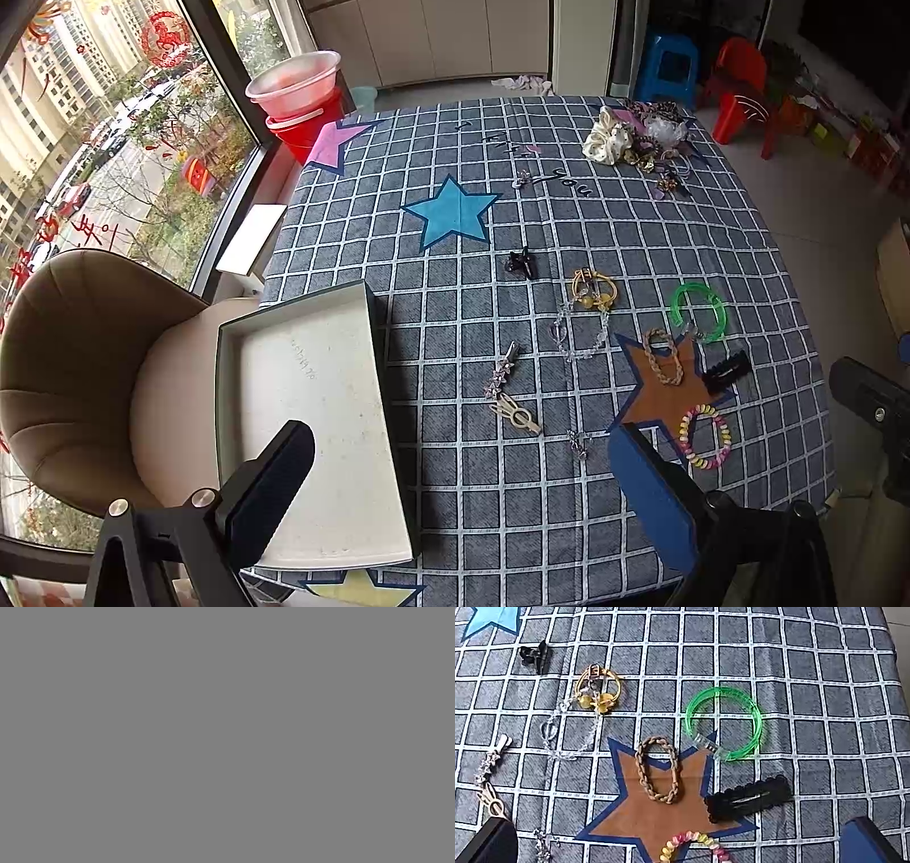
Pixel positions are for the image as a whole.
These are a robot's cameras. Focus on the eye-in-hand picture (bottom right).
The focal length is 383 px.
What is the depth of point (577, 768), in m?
0.369
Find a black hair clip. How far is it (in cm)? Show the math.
Pixel: (750, 798)
Edge pixels: (708, 813), (792, 786)
Span in the image = sqrt((792 - 708)**2 + (813 - 786)**2) = 88 px
Real span ~ 8.6 cm
Distance from the camera = focal length * real span / span in the image = 383 * 8.6 / 88 = 37.4 cm
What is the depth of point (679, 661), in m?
0.419
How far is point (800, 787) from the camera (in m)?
0.358
